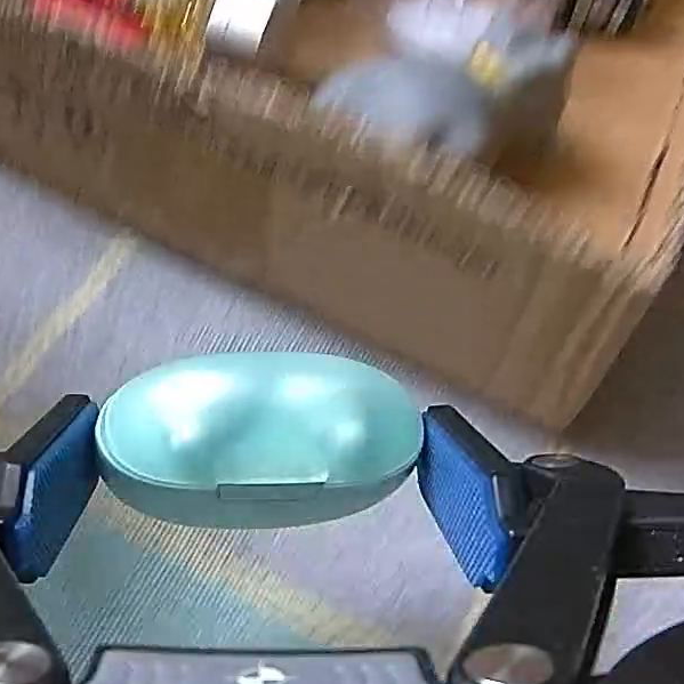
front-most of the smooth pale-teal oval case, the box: the smooth pale-teal oval case
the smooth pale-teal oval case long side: 4.9 cm
